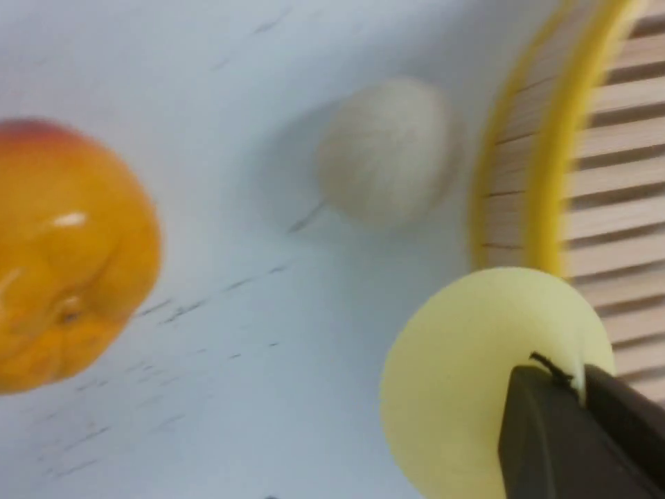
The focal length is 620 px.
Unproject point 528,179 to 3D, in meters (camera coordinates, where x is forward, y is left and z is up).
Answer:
(0.191, -0.059, 0.021)

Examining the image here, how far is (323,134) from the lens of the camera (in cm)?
23.7

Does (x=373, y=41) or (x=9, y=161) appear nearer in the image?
(x=9, y=161)

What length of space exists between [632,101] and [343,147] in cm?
10.2

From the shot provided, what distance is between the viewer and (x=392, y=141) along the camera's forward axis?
221mm

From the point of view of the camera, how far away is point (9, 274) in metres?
0.166

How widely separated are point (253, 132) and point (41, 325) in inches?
4.07

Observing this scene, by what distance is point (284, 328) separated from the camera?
24.7cm

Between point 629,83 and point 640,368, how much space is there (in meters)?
0.103

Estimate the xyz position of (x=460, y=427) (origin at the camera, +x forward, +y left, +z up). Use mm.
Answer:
(116, -24, -33)

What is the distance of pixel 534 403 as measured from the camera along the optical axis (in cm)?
10.2

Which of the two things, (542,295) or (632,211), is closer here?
(542,295)

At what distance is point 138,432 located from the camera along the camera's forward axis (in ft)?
0.799

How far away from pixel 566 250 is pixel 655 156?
45 mm

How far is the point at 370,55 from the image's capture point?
0.239 m

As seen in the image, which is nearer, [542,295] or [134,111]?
[542,295]

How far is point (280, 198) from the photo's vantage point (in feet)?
0.791

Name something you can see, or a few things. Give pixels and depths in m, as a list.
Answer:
- yellow bun [466, 374]: 0.116 m
